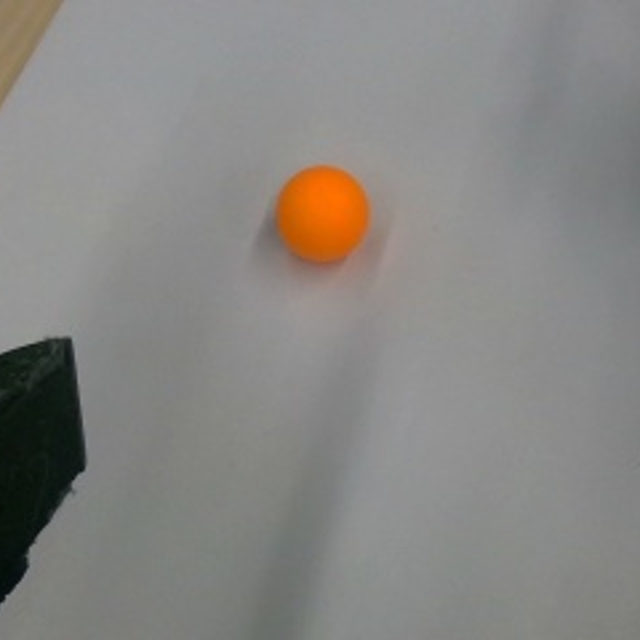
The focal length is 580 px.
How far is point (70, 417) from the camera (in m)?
0.08
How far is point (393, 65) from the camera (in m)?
0.30
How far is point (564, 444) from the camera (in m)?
0.23
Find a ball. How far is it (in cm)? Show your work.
Pixel: (324, 212)
Endpoints: (322, 166), (322, 265)
Span in the image = 265 - 166 = 99 px
Actual span: about 4.1 cm
Depth = focal length * actual span / span in the image = 580 * 4.1 / 99 = 24.0 cm
